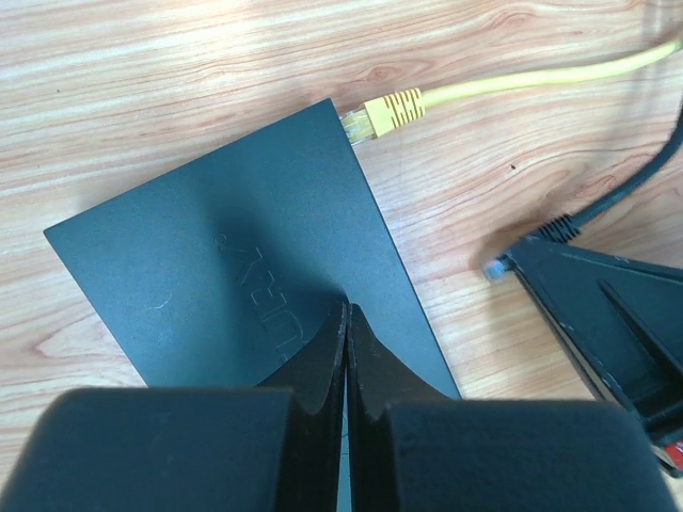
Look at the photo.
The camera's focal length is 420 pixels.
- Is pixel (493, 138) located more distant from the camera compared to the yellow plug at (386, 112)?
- yes
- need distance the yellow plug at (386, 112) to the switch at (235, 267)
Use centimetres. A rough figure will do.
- 8cm
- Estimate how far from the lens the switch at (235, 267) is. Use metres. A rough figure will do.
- 0.14m
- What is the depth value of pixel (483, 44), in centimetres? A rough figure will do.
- 17cm
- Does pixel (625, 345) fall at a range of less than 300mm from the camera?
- yes
